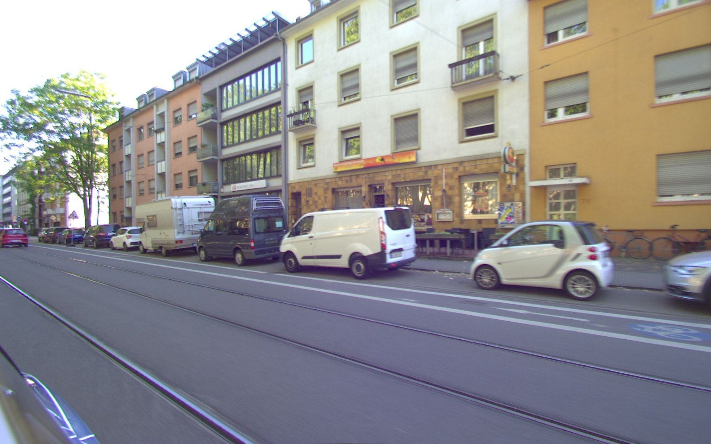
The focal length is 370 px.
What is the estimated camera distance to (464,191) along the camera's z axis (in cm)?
1629

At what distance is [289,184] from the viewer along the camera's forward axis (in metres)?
23.6

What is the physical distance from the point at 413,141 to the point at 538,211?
6.54 m

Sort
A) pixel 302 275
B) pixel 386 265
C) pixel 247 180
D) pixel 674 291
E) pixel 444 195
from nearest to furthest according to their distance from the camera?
pixel 674 291, pixel 386 265, pixel 302 275, pixel 444 195, pixel 247 180

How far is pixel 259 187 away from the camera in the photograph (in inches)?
1001

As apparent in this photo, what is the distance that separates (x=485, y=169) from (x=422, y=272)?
6.51 metres

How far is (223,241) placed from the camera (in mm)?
15188

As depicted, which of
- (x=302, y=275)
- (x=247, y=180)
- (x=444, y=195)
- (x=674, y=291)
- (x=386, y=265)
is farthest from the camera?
(x=247, y=180)

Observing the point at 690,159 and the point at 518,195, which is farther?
the point at 518,195

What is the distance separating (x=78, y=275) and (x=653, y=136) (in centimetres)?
1849

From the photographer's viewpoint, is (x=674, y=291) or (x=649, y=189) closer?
(x=674, y=291)

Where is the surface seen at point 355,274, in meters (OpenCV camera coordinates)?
(0.16, 1.50, 10.60)

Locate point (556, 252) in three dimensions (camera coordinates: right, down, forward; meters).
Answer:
(4.16, 0.62, 7.44)

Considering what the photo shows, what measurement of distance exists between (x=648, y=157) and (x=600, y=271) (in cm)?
760

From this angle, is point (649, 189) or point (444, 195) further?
point (444, 195)

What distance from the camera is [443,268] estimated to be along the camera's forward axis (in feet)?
36.1

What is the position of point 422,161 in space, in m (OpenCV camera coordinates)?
(3.36, -2.68, 17.19)

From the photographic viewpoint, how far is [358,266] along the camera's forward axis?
10.5 meters

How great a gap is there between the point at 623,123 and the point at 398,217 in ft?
26.9

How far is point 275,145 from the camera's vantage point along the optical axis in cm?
2421

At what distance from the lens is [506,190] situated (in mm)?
14801

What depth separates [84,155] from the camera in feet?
142

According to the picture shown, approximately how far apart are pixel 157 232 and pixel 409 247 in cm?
1449
